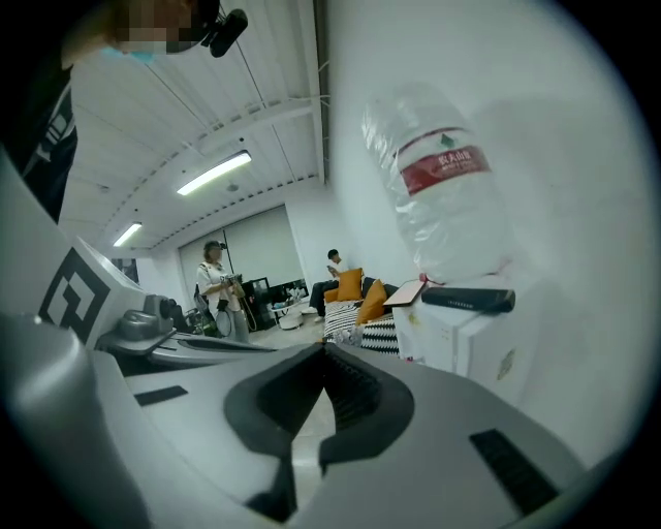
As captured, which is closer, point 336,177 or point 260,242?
point 336,177

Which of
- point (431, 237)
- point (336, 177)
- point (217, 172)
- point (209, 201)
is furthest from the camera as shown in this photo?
point (209, 201)

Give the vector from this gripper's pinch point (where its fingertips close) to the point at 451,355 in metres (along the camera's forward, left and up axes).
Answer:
(0.098, -0.219, -0.097)

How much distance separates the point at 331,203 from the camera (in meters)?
3.08

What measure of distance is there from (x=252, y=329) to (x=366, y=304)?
274.6cm

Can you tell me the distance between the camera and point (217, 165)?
146.7cm

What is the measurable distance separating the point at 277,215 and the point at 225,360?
367.5 centimetres

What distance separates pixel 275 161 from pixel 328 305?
253.5cm

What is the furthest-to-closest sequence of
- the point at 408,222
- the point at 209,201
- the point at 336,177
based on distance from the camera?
the point at 209,201, the point at 336,177, the point at 408,222

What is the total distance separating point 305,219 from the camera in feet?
10.32

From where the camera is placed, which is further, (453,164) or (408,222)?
(408,222)

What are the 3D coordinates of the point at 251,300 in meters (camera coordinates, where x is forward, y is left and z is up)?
(2.971, 1.553, -0.648)

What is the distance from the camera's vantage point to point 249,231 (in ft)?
11.15

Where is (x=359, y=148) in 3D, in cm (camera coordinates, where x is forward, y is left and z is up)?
(109.3, -26.7, 99.6)

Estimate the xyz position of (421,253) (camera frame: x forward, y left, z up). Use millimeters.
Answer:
(321, -213, 33)

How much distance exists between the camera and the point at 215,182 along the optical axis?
217.7 cm

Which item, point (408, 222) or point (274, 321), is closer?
point (408, 222)

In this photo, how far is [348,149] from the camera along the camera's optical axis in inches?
53.13

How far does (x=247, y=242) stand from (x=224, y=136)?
2.41 m

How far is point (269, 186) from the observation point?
298.2cm

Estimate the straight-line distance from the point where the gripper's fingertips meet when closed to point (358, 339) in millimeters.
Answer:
804

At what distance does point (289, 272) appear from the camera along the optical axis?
11.170ft

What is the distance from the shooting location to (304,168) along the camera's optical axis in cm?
274.1

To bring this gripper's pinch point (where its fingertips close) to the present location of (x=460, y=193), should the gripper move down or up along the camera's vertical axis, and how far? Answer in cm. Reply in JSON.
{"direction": "up", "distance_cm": 18.5}

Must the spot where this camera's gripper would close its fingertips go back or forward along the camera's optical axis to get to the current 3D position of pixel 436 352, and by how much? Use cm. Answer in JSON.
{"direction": "forward", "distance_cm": 14.4}

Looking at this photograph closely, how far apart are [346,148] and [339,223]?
1.73 meters

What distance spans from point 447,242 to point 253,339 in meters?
3.05
